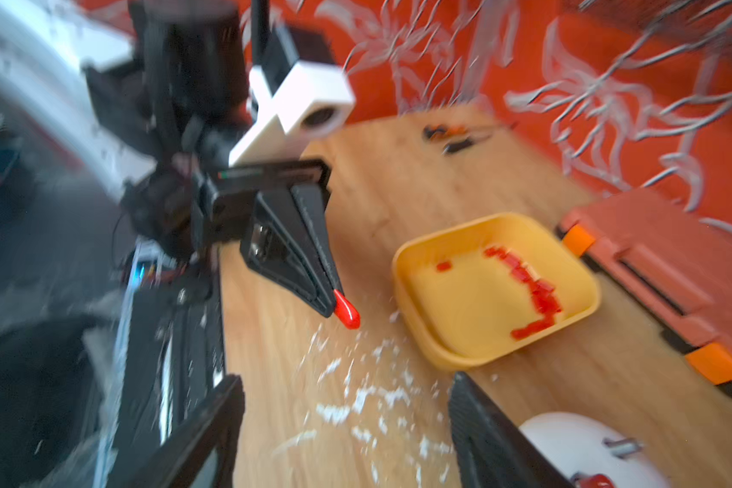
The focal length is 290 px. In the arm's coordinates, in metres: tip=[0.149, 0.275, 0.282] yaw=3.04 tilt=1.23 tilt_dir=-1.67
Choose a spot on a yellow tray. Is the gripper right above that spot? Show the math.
Yellow tray: at (462, 306)
Going straight down, the gripper lands at: (346, 479)
Gap right in the image ≈ 0.166 m
Gap up in the image ≈ 0.182 m
Image right, in the arm's axes = (cos(yaw), sin(yaw)) = (cos(3.04), sin(3.04)) = (-0.995, 0.101)
Image up, in the arm's axes = (-sin(yaw), cos(yaw)) = (-0.101, -0.995)
Move = gap right × image right + gap up × image up = 0.166 × (-0.995, 0.101) + 0.182 × (-0.101, -0.995) = (-0.184, -0.164) m
Target = tip + move = (0.149, 0.275) + (-0.184, -0.164) = (-0.035, 0.111) m
Distance to move = √((-0.184)² + (-0.164)²) = 0.246 m
Lined up (within 0.02 m)? 0.246 ≥ 0.02, so no
